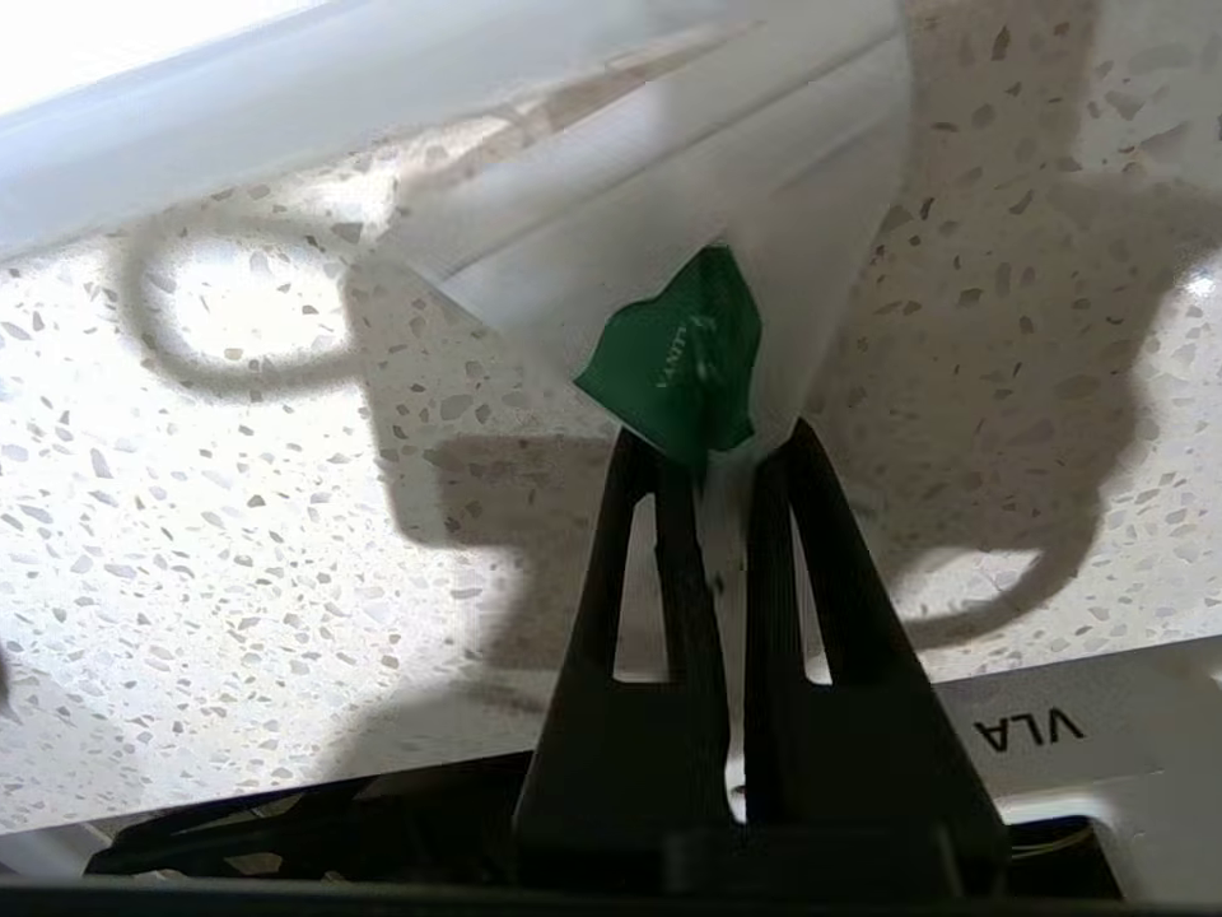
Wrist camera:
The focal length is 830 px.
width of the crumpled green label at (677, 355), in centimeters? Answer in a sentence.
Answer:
The estimated width of the crumpled green label at (677, 355) is 2.3 cm.
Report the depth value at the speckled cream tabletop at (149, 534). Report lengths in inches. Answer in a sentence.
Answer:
The estimated depth of the speckled cream tabletop at (149, 534) from the camera is 5.6 in.
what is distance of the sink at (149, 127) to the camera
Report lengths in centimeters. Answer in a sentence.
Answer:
The sink at (149, 127) lies at roughly 9.9 cm from the camera.
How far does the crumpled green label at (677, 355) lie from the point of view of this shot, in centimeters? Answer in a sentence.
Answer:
The crumpled green label at (677, 355) is at a depth of 10.9 cm.
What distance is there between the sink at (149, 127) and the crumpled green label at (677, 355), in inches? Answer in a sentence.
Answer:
The actual distance between the sink at (149, 127) and the crumpled green label at (677, 355) is close to 2.7 in.
